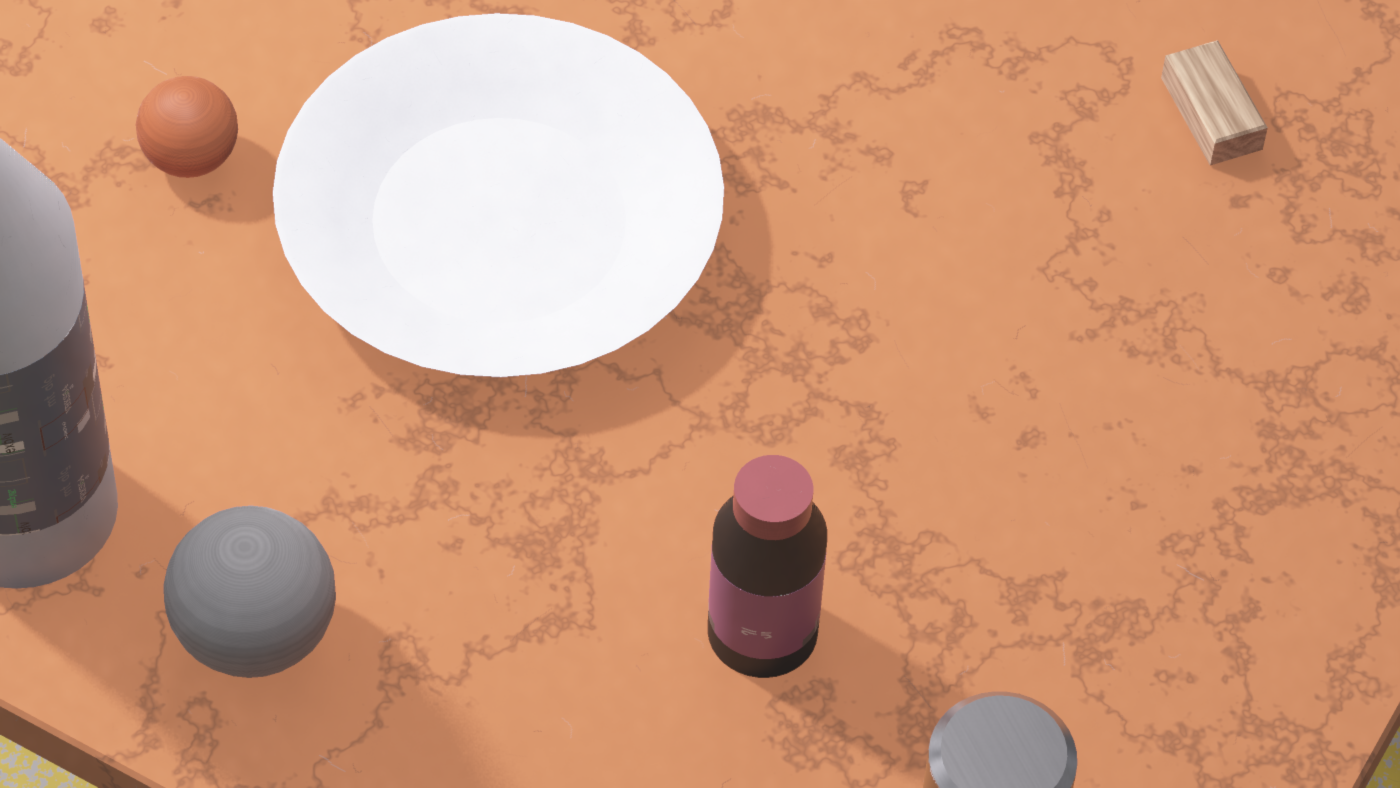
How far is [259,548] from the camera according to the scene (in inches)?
64.47

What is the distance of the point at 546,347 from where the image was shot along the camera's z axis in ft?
5.755

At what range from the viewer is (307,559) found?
1.646m

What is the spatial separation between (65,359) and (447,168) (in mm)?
268

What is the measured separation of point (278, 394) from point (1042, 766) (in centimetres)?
40.1

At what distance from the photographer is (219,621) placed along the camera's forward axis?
64.34 inches

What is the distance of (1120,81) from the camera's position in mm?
1858

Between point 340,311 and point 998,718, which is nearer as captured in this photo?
point 998,718

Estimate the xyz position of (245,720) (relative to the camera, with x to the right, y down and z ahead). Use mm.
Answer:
(-177, 127, 1671)

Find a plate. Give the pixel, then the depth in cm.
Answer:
[498,195], 181.0 cm

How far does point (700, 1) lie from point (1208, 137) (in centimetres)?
23.1

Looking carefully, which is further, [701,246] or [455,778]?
[701,246]

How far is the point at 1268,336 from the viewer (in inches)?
70.31

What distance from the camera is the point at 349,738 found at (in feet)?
5.473

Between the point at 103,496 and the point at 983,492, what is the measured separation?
0.354 meters

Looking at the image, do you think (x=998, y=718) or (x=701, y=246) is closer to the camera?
(x=998, y=718)

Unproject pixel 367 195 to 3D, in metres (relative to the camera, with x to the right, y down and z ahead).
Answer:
(-0.140, -0.084, 1.807)

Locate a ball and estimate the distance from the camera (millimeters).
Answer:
(187,126), 1783 millimeters

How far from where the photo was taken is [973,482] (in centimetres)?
174.2
